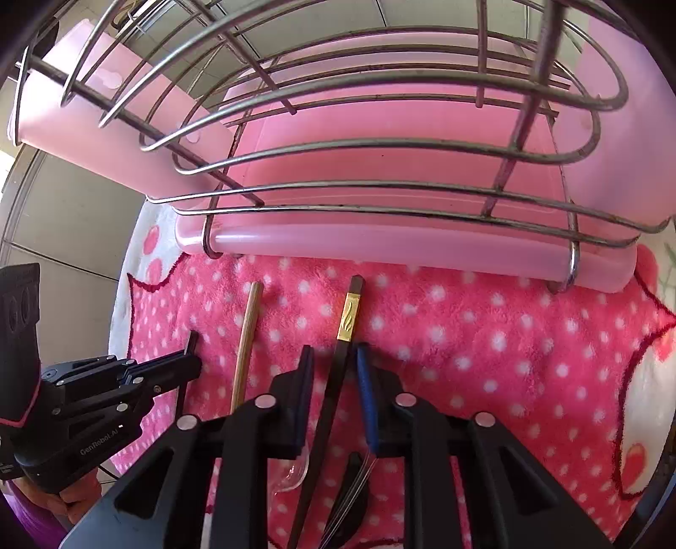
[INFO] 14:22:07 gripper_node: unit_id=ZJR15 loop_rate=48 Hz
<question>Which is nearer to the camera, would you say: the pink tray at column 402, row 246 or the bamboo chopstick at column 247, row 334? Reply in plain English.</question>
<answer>The pink tray at column 402, row 246 and the bamboo chopstick at column 247, row 334 differ in depth, and the closer of them is the pink tray.</answer>
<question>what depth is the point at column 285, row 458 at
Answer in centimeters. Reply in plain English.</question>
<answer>As far as I can tell, the point at column 285, row 458 is 6.5 cm from the camera.</answer>
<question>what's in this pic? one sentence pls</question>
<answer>Two black grippers are over a fuzzy cloth with chopsticks and other utensils on it, in front of a wire rack with pink plastic parts.</answer>
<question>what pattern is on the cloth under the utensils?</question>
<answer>It has small white polka dots on a pink background.</answer>
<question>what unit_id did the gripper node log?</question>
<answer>The logged unit_id is ZJR15.</answer>
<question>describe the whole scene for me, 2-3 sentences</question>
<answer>A metal wire rack with a pink plastic tray and side holder stands at the top of the view. In front of it, a few thin sticks and utensils, including a dark stick with a gold band, lie on a plush pink cloth. Black gripper jaws reach in from the bottom, and a second gripper with a hand near it is at the left.</answer>
